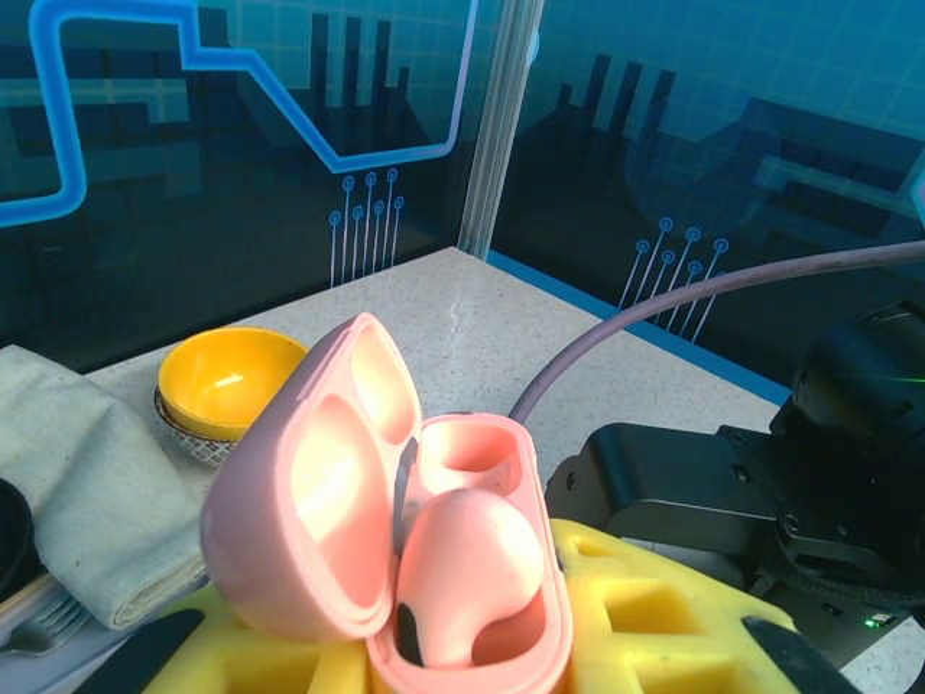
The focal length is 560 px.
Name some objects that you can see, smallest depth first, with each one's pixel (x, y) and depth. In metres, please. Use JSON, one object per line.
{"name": "pink earbud", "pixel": [471, 560], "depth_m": 0.053}
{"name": "black round object", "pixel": [857, 396], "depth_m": 0.173}
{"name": "metal fork", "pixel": [59, 619], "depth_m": 0.310}
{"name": "gray cloth", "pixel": [116, 524], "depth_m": 0.332}
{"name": "yellow bowl", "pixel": [214, 383], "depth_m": 0.440}

